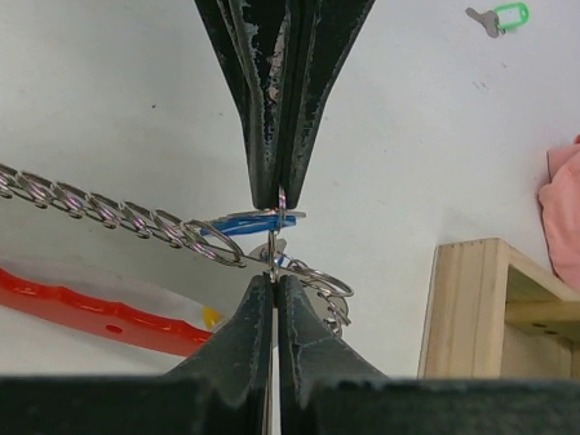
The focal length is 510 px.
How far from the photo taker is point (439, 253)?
374 millimetres

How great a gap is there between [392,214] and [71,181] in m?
0.21

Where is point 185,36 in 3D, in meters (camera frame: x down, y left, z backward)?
(-0.096, 0.056, -0.268)

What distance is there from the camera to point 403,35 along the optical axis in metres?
0.40

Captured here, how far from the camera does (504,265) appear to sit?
1.111ft

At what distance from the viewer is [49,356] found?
7.98 inches

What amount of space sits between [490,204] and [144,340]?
334 mm

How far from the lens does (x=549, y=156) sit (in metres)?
0.52

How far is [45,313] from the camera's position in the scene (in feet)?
0.64

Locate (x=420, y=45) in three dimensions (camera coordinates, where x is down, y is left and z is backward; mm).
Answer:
(-138, -105, -407)

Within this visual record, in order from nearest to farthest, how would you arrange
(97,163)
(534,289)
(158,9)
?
(97,163)
(158,9)
(534,289)

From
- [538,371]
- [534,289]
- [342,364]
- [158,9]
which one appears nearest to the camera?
[342,364]

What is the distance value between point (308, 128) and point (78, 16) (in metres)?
0.16

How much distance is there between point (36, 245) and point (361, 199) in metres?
0.22

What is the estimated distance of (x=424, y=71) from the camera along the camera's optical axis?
0.41 meters

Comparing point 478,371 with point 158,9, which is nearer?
point 158,9

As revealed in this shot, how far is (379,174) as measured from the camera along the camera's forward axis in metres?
0.35

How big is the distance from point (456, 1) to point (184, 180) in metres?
0.33

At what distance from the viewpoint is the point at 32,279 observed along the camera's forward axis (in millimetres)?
198

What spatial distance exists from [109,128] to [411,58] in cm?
25.5

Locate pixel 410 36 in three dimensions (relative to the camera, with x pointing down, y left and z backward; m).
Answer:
(-0.142, -0.095, -0.400)

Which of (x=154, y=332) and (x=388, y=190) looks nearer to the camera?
(x=154, y=332)

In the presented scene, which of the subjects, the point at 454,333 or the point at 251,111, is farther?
the point at 454,333
